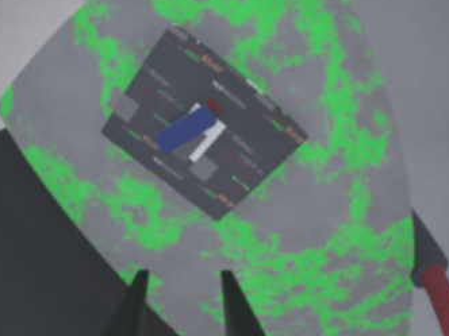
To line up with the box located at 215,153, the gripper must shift right.
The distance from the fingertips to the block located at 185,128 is 7.9 in.
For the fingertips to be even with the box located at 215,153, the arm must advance 8.5 in.
